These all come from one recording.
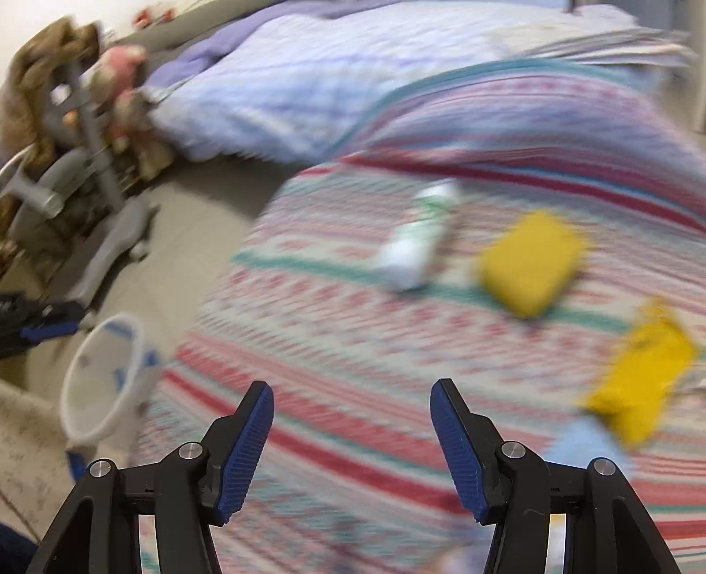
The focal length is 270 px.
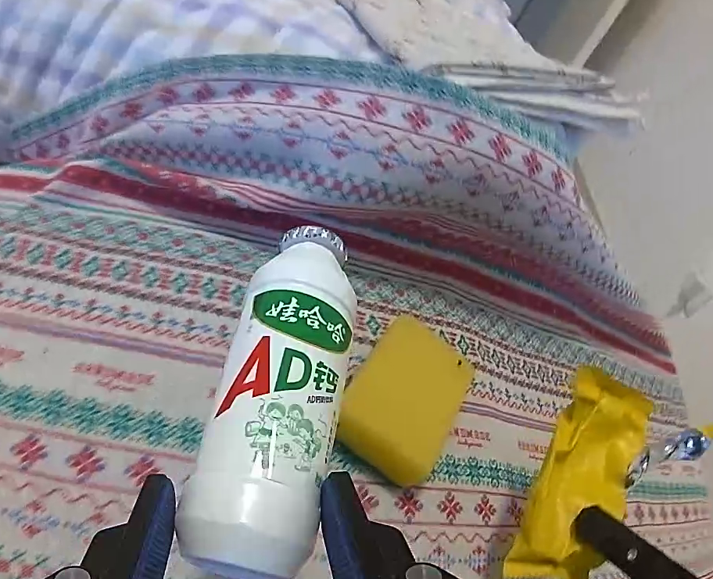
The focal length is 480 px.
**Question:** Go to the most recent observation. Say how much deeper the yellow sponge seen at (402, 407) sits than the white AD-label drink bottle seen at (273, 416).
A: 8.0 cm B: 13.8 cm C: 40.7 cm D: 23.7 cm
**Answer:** B

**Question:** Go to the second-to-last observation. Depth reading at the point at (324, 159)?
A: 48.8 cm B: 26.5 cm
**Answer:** A

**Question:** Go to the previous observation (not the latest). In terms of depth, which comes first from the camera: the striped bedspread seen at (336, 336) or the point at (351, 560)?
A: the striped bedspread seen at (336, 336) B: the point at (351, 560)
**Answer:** B

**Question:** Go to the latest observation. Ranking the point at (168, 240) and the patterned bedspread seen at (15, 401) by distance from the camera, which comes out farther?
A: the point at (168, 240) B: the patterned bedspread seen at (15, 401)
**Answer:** A

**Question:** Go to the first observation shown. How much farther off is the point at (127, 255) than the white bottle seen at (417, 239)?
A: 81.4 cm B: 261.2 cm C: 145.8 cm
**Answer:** A

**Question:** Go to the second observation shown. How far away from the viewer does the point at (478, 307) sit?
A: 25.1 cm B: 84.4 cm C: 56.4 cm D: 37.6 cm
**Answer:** D

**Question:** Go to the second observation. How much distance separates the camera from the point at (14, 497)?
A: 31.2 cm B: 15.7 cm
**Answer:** B

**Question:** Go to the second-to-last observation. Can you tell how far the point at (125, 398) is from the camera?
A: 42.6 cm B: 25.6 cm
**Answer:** B

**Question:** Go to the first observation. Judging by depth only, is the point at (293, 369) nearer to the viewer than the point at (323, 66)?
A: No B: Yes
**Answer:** B

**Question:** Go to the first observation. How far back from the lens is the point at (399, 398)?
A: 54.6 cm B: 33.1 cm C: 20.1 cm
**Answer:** C

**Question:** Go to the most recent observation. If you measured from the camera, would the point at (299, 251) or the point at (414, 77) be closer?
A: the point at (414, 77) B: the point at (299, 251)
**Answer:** B

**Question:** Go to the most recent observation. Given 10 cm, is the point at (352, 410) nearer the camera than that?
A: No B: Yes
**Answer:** A

